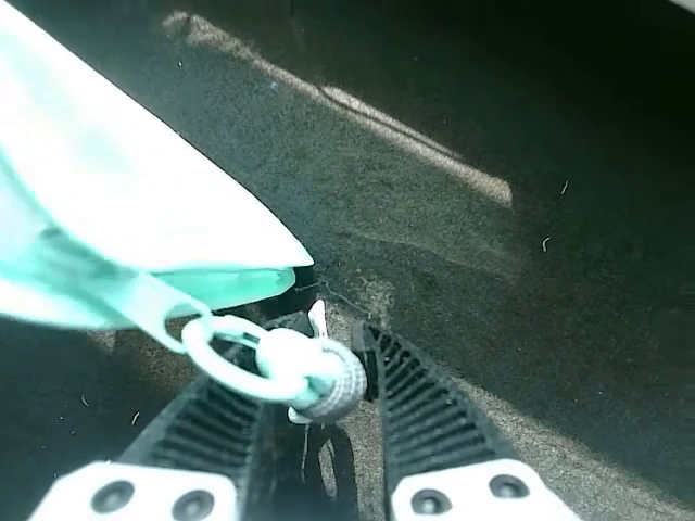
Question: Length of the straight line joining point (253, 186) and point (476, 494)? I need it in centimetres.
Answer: Around 22.9 cm.

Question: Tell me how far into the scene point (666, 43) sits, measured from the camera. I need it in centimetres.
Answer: Looks like 29.8 cm.

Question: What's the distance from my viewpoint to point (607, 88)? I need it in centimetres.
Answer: I'd say 29.7 cm.

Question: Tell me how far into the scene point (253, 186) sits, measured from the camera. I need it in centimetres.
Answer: It's about 27.7 cm away.

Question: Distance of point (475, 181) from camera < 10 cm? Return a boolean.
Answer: False

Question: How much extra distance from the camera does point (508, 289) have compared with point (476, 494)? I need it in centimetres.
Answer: Around 20.1 cm deeper.

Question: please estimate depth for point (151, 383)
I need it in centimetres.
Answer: About 26.2 cm from the camera.

